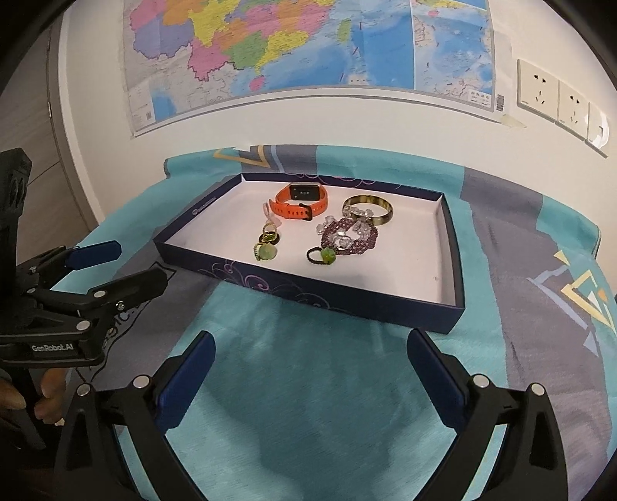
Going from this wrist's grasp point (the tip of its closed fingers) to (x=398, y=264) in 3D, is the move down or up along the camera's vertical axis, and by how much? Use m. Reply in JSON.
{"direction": "up", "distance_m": 0.038}

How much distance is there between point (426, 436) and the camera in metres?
0.10

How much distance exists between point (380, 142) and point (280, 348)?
351 mm

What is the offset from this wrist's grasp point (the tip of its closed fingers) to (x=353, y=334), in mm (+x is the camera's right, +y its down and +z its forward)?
(30, 12, 32)

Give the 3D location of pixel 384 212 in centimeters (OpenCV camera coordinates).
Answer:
(9.2, -6.7, 27.6)

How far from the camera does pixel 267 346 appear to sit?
0.522 feet

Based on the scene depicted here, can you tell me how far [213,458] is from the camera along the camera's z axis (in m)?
0.10

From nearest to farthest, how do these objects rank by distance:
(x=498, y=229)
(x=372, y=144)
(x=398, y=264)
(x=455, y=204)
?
(x=398, y=264) → (x=498, y=229) → (x=455, y=204) → (x=372, y=144)

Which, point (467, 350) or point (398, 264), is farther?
point (398, 264)

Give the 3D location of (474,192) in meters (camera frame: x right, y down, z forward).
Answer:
(0.268, -0.122, 0.304)

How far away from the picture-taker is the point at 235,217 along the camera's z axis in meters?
0.29

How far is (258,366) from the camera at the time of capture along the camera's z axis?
0.484ft

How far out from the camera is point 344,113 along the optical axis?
0.33 metres

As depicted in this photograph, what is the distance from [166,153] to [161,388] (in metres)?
0.69

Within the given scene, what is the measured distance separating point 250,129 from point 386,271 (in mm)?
394

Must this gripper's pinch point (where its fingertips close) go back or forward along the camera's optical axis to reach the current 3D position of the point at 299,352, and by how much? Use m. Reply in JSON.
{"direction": "forward", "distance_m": 0.025}

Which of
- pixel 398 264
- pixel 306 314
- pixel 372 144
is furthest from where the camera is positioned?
pixel 372 144

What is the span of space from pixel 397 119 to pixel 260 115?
0.827 feet

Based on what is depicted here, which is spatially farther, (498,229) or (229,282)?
(498,229)

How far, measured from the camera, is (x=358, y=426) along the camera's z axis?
0.11m

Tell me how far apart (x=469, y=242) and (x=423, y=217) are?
6.7cm

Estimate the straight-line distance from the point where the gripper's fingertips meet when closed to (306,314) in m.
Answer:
0.05

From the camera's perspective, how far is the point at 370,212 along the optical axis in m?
0.25

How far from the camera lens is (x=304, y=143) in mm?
393

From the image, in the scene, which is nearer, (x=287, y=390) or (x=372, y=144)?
(x=287, y=390)

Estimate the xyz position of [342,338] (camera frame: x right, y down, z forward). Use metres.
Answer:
(0.023, 0.050, 0.159)

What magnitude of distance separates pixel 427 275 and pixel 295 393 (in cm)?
14.9
